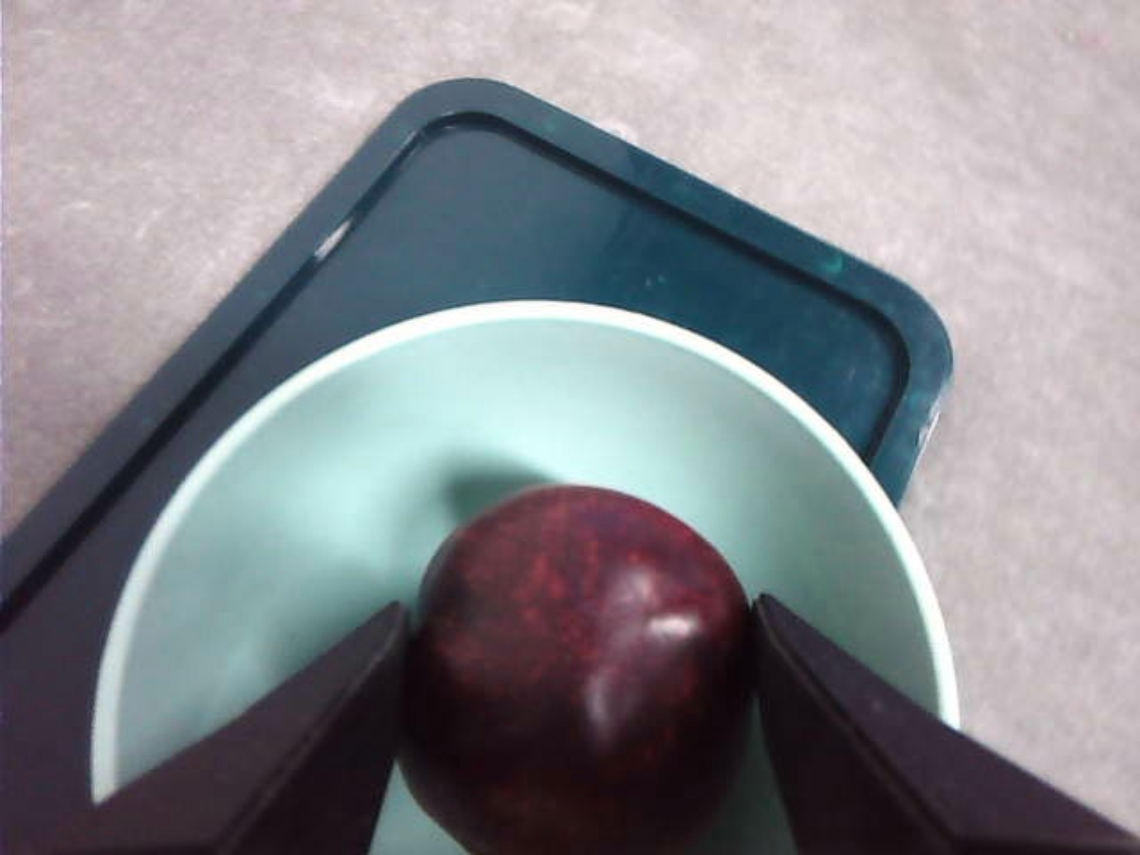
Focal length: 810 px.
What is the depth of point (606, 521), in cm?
11.3
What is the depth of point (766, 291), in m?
0.215
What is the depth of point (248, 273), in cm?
20.4
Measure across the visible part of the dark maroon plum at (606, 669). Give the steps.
Physical size ≈ 4.8 cm
Edges: (401, 669), (750, 669)
Apparent size = 750 − 401 = 349 px
